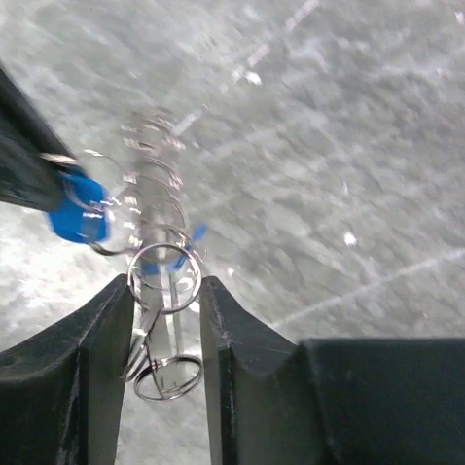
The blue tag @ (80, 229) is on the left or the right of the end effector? That's left.
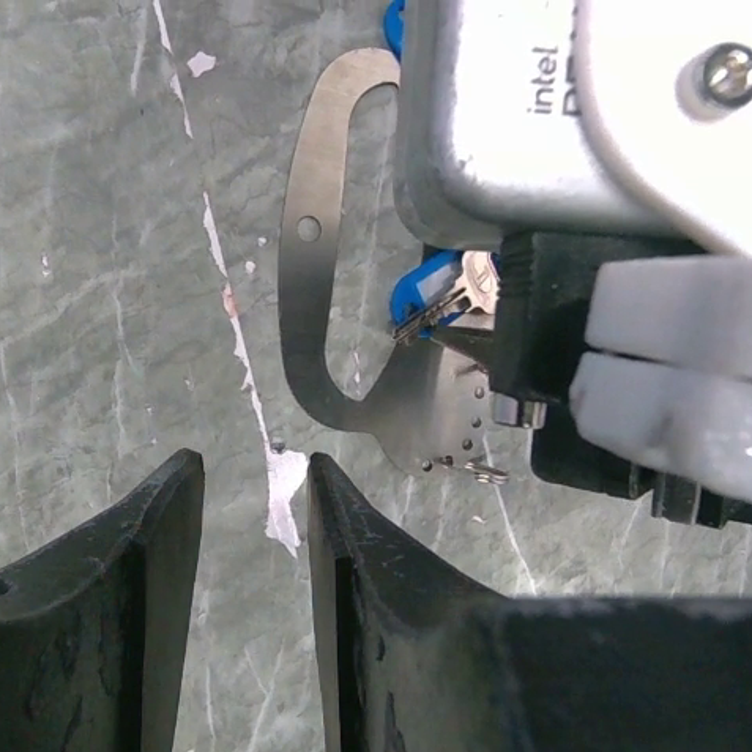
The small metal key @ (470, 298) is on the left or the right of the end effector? That's right.
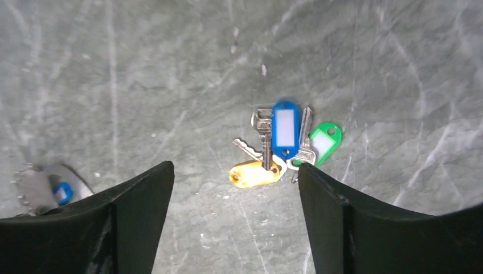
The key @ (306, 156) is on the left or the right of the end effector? That's right.
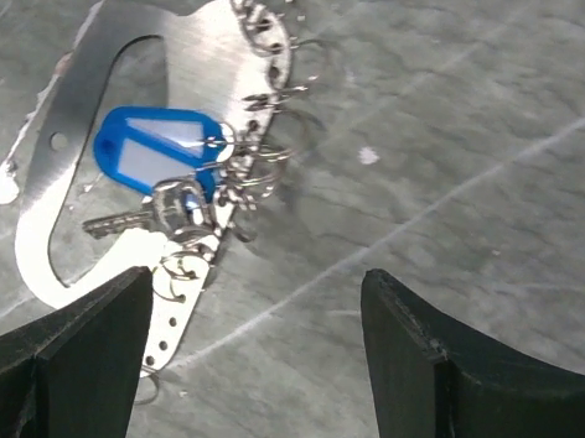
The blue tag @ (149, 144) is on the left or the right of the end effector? That's left.
